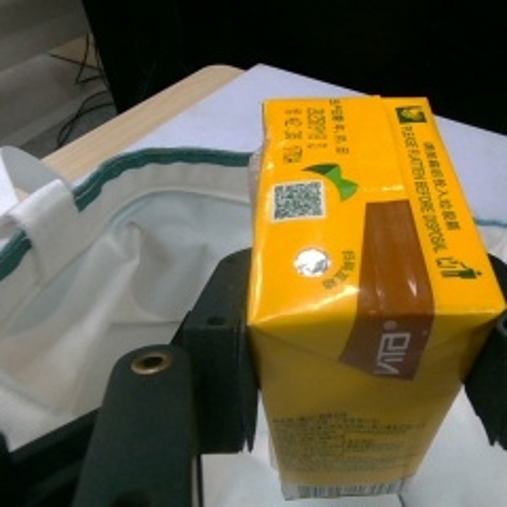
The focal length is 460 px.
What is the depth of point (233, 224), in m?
0.269
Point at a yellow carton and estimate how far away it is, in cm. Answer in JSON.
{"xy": [377, 303], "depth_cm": 7.5}
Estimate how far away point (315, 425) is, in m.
0.100
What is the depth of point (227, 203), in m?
0.263
